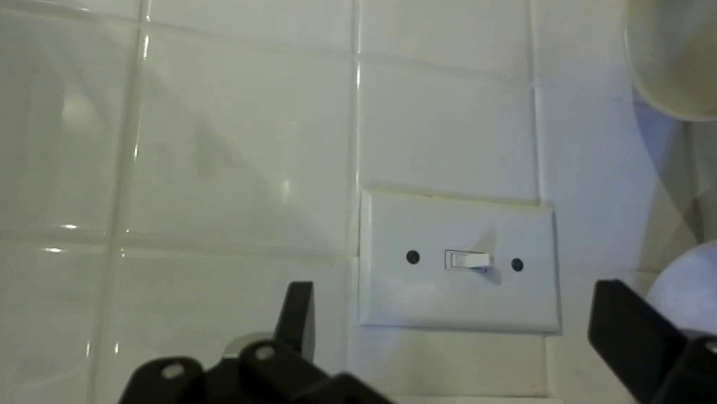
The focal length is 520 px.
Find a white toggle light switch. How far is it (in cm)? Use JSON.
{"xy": [470, 261], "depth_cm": 27.3}
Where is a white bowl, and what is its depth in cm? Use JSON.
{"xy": [661, 81], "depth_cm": 29.5}
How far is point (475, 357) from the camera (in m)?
0.27
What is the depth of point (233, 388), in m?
0.11
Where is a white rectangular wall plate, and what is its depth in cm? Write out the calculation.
Position in the image: (390, 295)
Edge pixels: (458, 329), (463, 200)
Apparent size = √((463 - 458)² + (329 - 200)²) = 129 px
Real size ≈ 6.9 cm
Distance from the camera = focal length × real size / apparent size = 520 × 6.9 / 129 = 27.8 cm
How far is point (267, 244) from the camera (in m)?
0.26
